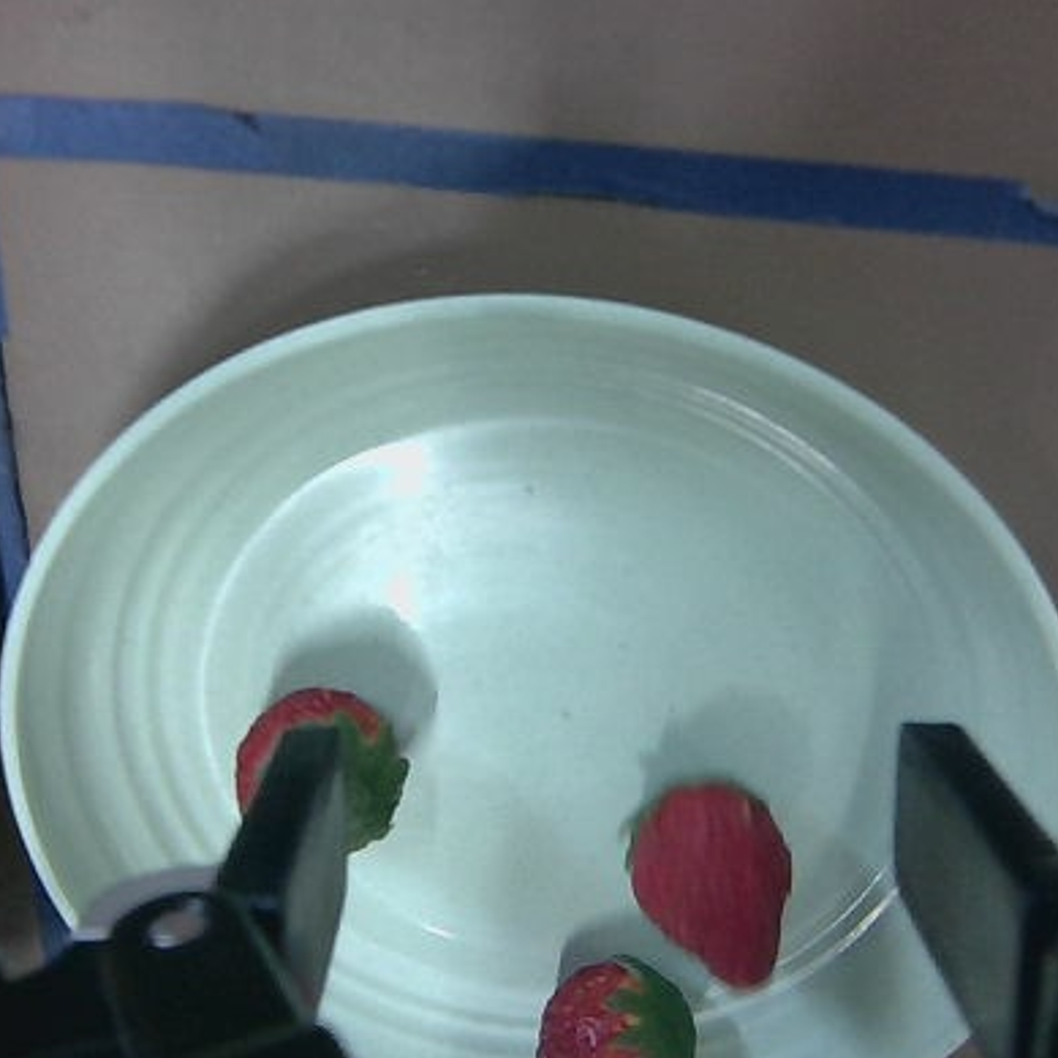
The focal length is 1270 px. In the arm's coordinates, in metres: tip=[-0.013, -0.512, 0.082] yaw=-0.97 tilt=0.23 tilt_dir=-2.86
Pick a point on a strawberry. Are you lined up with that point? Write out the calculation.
Strawberry: pixel (613, 1029)
Going straight down, the gripper lands at: (632, 524)
Error right in the picture ~ -0.004 m
Error up in the picture ~ -0.108 m
Picture right, in the arm's axes = (cos(yaw), sin(yaw)) = (cos(-0.97), sin(-0.97)) = (0.565, -0.825)
Picture up, in the arm's axes = (-sin(yaw), cos(yaw)) = (0.825, 0.565)
Move = error right * picture right + error up * picture up = -0.004 * (0.565, -0.825) + (-0.108) * (0.825, 0.565) = (-0.091, -0.058) m
Goal = tip + move = (-0.013, -0.512) + (-0.091, -0.058) = (-0.104, -0.570) m
Length of the move = sqrt((-0.091)**2 + (-0.058)**2) = 0.108 m
Lined up (within 0.02 m)? 0.108 >= 0.02, so no
